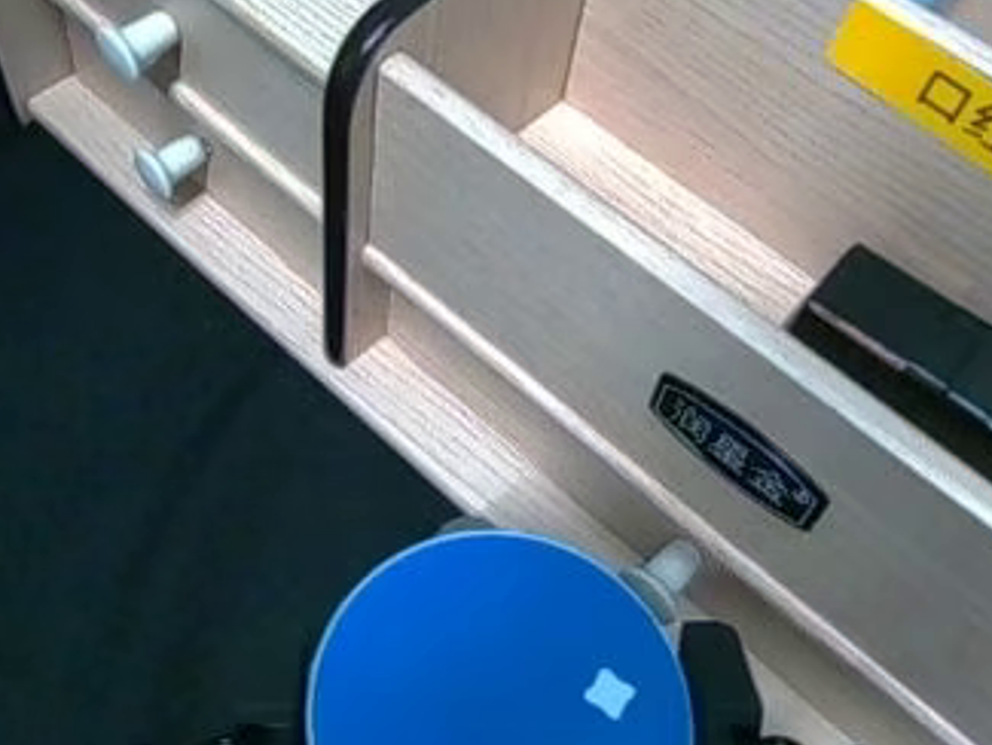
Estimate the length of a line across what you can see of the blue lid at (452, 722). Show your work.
Physical size ≈ 4.7 cm
Endpoints: (309, 722), (691, 722)
Apparent size = 691 - 309 = 382 px
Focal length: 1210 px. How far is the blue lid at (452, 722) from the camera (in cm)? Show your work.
Depth = focal length · physical size / apparent size = 1210 · 4.7 / 382 = 14.9 cm
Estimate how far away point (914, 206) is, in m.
0.200
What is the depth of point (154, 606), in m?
0.227
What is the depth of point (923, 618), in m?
0.168
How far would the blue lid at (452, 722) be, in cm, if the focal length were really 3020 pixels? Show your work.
Depth = focal length · physical size / apparent size = 3020 · 4.7 / 382 = 37.2 cm
